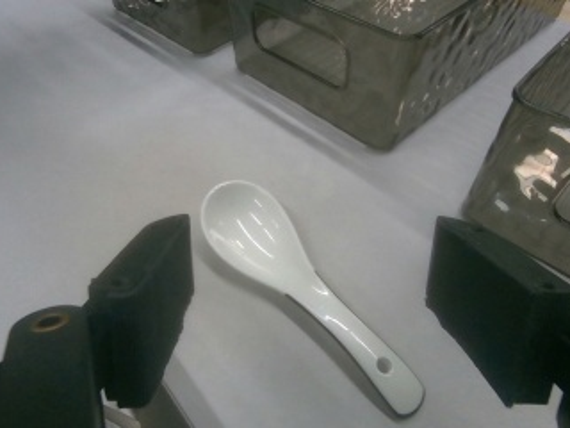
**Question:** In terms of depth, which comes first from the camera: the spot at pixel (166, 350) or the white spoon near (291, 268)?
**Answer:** The spot at pixel (166, 350) is nearer the lens.

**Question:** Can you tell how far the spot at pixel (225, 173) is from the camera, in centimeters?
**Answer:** Maybe 24 cm.

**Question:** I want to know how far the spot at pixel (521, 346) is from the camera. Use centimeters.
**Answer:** Close to 7 cm.

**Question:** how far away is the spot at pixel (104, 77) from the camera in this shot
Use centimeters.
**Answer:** Roughly 31 cm.

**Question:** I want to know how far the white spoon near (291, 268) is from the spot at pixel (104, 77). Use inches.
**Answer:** The distance is about 9 in.

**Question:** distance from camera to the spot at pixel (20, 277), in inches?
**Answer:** About 8 in from the camera.

